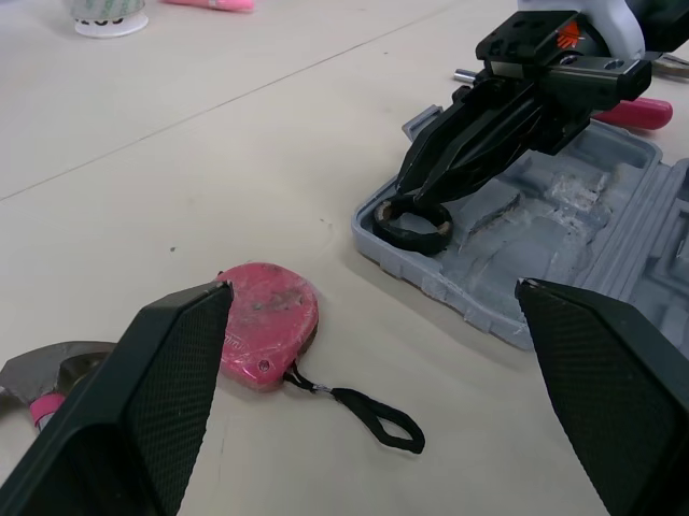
**Question:** am i right that the tape roll at (411, 225) is further from camera than the point at (377, 390)
a. Yes
b. No
**Answer:** a

**Question:** In terms of distance from the camera, by what margin does the point at (621, 154) exceed the open tool case at (463, 304)?
a. 90 millimetres
b. 182 millimetres
**Answer:** a

**Question:** How far is the point at (279, 372) from where the picture was taken?
a. 283 millimetres
b. 173 millimetres
**Answer:** b

**Question:** distance the tape measure at (266, 324) and the point at (621, 154)
a. 266 millimetres
b. 569 millimetres
**Answer:** a

**Question:** Verify: the tape measure at (266, 324) has smaller depth from the camera than the point at (675, 149).
a. No
b. Yes
**Answer:** b

**Question:** Compared to the point at (50, 323), how much farther from the lens is the point at (401, 51)?
a. 224 millimetres
b. 460 millimetres
c. 109 millimetres
d. 53 millimetres
**Answer:** a

